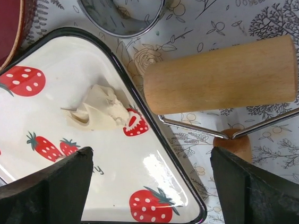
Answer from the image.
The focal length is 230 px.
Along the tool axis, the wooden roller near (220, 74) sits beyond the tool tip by 0.029 m.
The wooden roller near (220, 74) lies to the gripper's right.
